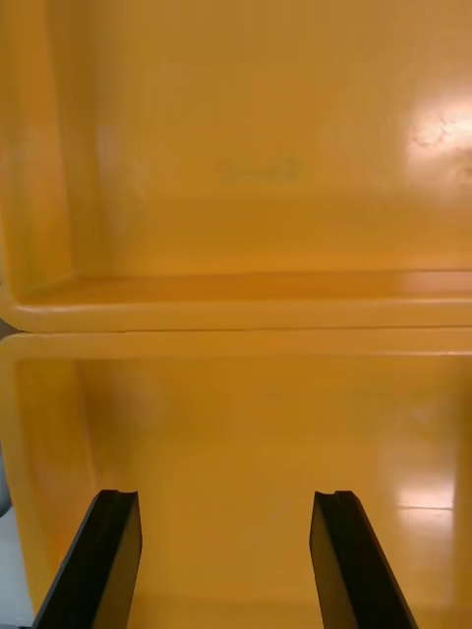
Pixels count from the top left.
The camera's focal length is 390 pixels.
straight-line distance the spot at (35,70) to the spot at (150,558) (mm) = 358
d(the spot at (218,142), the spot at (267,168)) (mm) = 34
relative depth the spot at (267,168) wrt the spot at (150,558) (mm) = -74
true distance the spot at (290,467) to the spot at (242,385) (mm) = 73
